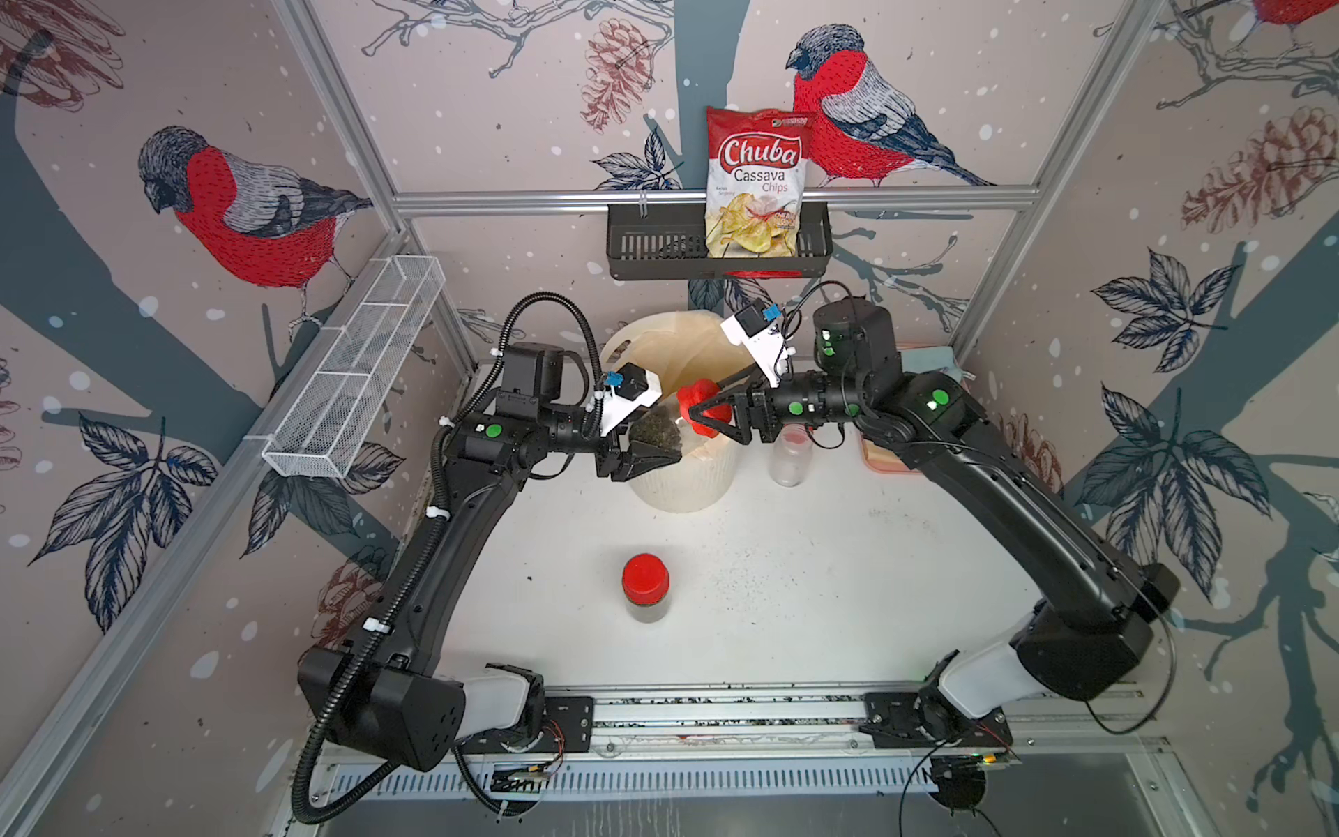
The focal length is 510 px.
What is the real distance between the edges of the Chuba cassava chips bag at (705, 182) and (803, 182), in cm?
17.0
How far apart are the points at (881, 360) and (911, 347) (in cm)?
84.0
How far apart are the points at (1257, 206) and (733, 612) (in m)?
0.881
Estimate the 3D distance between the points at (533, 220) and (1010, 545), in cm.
96.4
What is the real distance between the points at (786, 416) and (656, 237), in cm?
55.8
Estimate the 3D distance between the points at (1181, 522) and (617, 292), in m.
1.045
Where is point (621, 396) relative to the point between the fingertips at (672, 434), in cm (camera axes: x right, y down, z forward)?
-5.5, -4.8, -10.2
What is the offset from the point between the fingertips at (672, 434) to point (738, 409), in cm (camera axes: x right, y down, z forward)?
7.4, -3.5, -12.4
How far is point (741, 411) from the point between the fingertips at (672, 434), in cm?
15.2
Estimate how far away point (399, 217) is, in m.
0.958
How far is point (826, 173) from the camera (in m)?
0.959
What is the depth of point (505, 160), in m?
0.924
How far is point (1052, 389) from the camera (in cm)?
94.7
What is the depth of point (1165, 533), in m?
0.733
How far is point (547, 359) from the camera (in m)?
0.568
